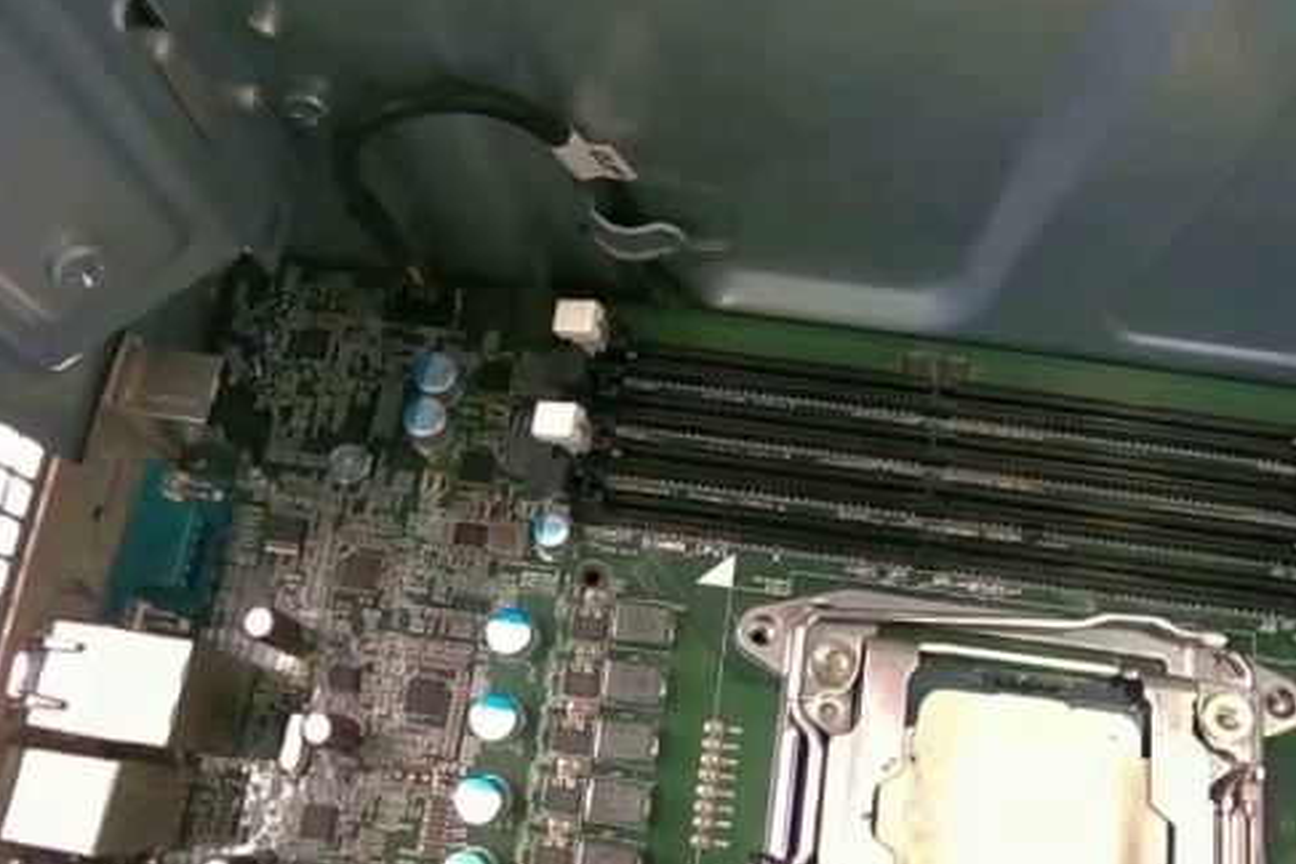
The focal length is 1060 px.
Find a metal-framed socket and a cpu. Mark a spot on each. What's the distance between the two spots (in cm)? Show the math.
Metal-framed socket: pixel (833, 665), depth ~ 18.9 cm
Cpu: pixel (1020, 825), depth ~ 17.8 cm
Difference across the image ~ 3.9 cm
Depth difference = 18.9 - 17.8 = 1.1 cm
Total distance = sqrt(difference across the image**2 + depth difference**2) = sqrt(3.9**2 + 1.1**2) = 4.1 cm
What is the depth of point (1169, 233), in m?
0.171
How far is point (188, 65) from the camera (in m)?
0.137
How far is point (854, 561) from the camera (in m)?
0.198
